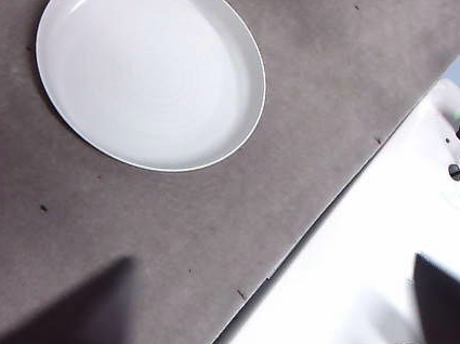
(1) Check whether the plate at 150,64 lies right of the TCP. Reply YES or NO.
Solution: NO
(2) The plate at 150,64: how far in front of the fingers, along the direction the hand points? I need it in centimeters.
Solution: 30.7 centimeters
